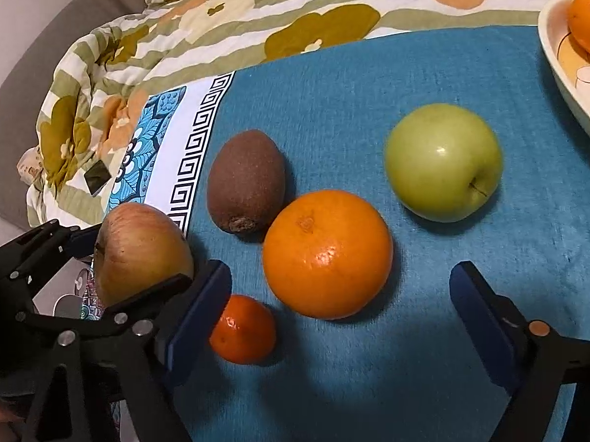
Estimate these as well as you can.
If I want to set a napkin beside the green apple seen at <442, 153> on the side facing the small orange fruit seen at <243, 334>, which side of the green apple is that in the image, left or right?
left

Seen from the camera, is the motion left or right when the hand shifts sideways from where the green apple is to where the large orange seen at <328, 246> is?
left

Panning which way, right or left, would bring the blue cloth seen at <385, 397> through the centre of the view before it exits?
right

